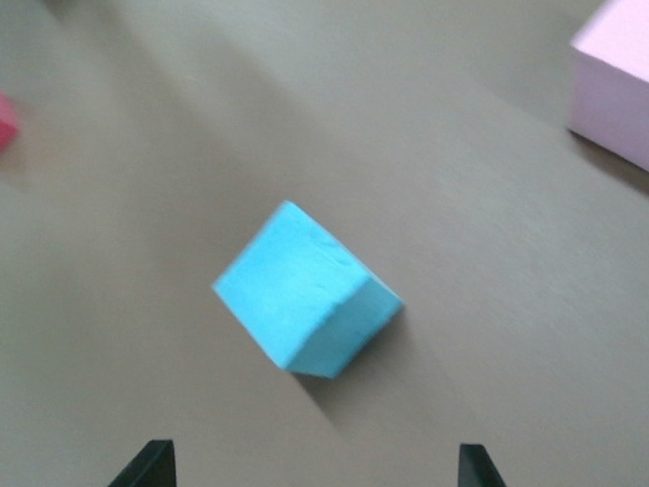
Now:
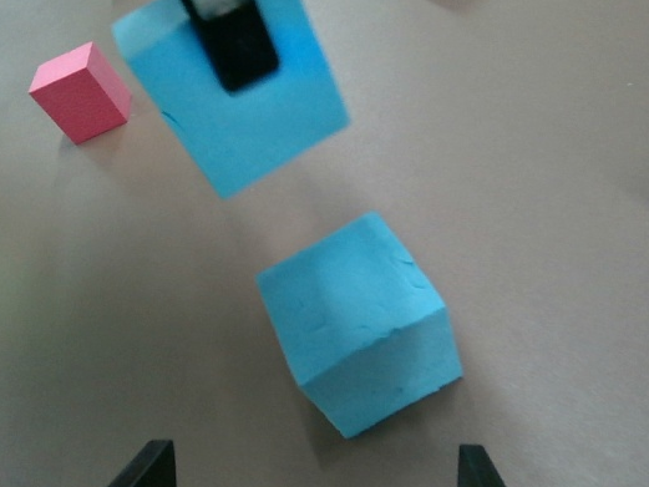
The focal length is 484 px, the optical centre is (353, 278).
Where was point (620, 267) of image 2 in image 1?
[507, 172]
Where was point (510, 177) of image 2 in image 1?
[400, 105]
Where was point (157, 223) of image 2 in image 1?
[101, 235]
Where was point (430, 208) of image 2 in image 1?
[339, 155]
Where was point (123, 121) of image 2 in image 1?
[15, 131]
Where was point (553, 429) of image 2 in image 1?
[480, 326]
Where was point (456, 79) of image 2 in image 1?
[325, 1]
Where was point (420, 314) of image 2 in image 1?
[353, 287]
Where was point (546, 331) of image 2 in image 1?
[459, 248]
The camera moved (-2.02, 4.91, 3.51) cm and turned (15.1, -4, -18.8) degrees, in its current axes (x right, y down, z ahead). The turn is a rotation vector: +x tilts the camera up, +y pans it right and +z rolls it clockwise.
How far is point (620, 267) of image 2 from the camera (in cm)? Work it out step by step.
In image 1: (507, 172)
Lens distortion: small
With the camera's turn undone = (507, 172) rotated by (-15.1, 4, 18.8) degrees = (549, 360)
Shift in y = 360 - 267 = 93 px
Pixels from centre = 360 - 278 = 82 px
Depth = (focal length * move down - pixels from centre * move ahead) / shift = (484 * 4.91 - 82 * 3.51) / 93 = (2376.44 - 287.82) / 93 = 2088.62 / 93 = 22.5 cm
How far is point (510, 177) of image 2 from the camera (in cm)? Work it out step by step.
In image 1: (400, 105)
Lens distortion: small
With the camera's turn undone = (400, 105) rotated by (-15.1, 4, 18.8) degrees = (462, 264)
Shift in y = 264 - 177 = 87 px
Pixels from centre = 264 - 278 = -14 px
Depth = (focal length * move down - pixels from centre * move ahead) / shift = (484 * 4.91 - (-14) * 3.51) / 87 = (2376.44 - (-49.14)) / 87 = 2425.58 / 87 = 27.9 cm
